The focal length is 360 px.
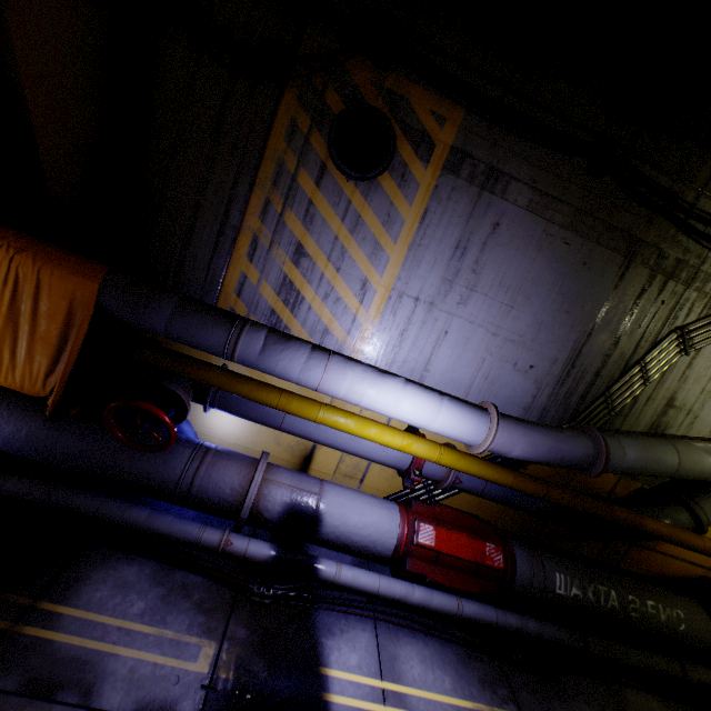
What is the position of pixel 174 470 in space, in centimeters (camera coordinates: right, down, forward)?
(-198, 126, 390)

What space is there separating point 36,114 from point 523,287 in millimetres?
6298

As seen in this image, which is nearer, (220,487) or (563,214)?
(220,487)

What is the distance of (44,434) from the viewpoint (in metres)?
3.70

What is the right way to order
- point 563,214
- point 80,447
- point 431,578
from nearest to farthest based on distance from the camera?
point 80,447 < point 431,578 < point 563,214

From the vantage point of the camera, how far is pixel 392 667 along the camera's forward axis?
11.2 ft

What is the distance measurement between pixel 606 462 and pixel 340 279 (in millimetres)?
3896

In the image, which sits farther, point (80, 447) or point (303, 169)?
point (303, 169)

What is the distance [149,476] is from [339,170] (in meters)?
4.15

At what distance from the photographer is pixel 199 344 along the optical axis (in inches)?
143

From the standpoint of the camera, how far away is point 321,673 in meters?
3.12

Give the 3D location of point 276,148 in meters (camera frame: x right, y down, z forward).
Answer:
(-0.96, -2.51, 4.30)

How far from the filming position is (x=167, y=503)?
4.21 m

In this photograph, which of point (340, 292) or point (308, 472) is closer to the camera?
point (340, 292)

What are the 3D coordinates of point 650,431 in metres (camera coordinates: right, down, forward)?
(4.63, 1.19, 5.58)

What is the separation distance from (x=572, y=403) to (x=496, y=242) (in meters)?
2.72

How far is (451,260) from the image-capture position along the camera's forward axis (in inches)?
187

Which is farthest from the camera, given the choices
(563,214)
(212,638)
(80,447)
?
(563,214)

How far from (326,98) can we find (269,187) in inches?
47.8

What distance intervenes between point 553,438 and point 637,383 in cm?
222

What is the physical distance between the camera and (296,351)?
12.2 feet

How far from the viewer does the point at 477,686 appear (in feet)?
11.7

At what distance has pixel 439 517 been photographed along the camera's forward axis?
4691 mm
